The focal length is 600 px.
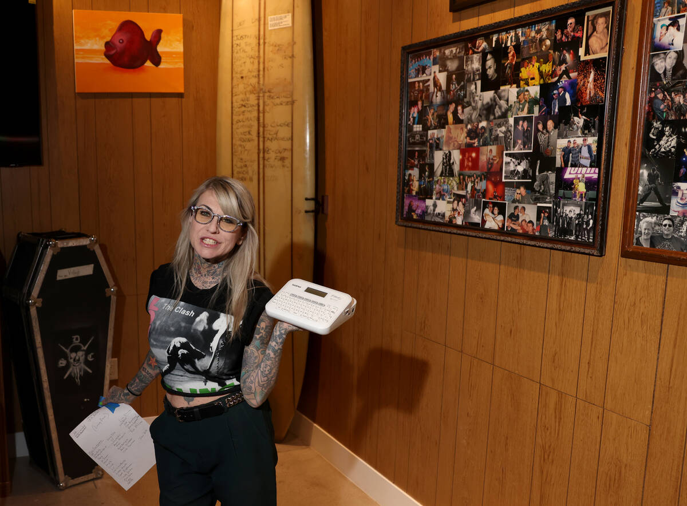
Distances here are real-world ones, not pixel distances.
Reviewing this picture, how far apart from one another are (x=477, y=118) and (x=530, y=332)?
729 millimetres

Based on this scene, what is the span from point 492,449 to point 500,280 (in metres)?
0.59

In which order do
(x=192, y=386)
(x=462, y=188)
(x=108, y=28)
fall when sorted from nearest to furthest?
(x=192, y=386)
(x=462, y=188)
(x=108, y=28)

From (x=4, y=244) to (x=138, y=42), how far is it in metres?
1.18

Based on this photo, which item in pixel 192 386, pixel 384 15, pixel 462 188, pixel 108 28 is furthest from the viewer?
pixel 108 28

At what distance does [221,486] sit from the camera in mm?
1557

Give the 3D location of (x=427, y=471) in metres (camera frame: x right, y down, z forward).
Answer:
(0.33, 0.86, 2.37)

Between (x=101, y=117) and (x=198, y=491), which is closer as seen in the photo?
(x=198, y=491)

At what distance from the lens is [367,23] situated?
2.59 m

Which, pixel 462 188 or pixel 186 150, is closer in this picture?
pixel 462 188

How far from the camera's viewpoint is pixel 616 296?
1668mm

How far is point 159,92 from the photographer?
312cm

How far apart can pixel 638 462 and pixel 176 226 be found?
2.43 m

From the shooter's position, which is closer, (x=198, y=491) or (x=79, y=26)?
(x=198, y=491)

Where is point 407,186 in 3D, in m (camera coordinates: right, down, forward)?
(0.25, -0.26, 2.35)

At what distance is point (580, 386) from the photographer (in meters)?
1.77

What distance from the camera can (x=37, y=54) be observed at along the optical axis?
9.32 ft

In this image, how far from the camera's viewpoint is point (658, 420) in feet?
5.16

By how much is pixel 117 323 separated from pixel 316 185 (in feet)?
4.16

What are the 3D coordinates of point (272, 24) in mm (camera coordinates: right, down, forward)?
(-336, -1085, 2875)

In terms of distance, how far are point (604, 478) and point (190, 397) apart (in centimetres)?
118

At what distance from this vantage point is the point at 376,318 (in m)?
2.63

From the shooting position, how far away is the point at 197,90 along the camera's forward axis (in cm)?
319
